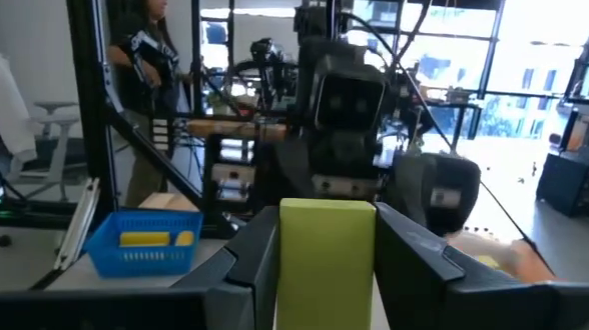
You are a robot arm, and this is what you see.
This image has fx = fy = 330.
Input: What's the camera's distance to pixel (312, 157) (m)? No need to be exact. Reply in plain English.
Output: Depth: 0.2 m.
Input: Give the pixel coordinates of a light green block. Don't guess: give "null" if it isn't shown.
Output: (326, 260)
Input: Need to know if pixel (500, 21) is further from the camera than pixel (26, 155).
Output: Yes
